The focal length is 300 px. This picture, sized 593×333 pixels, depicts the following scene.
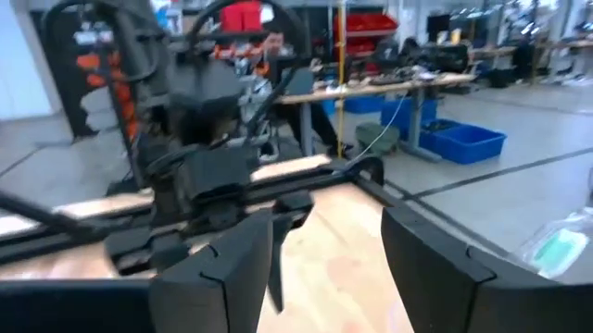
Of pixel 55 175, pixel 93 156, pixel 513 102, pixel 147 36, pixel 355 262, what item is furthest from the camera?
pixel 513 102

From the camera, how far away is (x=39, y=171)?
300.1cm

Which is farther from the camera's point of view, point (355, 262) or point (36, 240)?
point (36, 240)

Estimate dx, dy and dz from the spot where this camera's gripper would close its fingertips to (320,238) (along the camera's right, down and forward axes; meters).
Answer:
(0.024, 0.093, 0.365)

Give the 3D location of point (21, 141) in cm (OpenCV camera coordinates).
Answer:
(-351.2, -33.9, 377.4)

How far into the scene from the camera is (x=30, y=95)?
157.79 inches

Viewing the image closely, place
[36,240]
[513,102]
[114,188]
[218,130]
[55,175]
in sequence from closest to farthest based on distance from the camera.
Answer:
1. [218,130]
2. [36,240]
3. [114,188]
4. [55,175]
5. [513,102]

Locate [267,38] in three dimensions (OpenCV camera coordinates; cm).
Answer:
(-21.3, -90.0, 207.7)

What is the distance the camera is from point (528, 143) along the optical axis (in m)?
3.086

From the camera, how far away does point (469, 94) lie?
17.575ft

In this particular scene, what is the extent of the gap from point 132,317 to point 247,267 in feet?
0.125

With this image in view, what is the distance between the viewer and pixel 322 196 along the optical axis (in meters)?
0.600

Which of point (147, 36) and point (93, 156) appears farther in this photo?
point (93, 156)

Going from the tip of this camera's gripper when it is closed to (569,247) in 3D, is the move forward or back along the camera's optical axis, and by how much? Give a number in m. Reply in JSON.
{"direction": "forward", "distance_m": 0.063}

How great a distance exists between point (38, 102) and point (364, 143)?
440.7cm

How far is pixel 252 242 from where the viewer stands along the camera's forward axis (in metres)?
0.077

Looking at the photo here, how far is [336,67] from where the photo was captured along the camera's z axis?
2449 mm

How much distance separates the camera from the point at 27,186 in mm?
2672

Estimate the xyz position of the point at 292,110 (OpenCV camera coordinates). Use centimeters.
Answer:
(-4.7, -47.4, 248.8)

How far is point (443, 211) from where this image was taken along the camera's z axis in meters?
2.036

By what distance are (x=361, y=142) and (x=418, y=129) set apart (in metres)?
0.563

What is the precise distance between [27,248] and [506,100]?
591.6 cm

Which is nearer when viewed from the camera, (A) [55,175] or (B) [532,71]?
(A) [55,175]

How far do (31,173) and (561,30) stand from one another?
291.88 inches

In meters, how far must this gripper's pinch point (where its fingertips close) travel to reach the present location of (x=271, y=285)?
0.165

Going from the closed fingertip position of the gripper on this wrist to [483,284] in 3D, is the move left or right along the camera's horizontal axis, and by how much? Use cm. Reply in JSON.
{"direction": "right", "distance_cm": 2.5}

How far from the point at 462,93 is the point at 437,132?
3038 mm
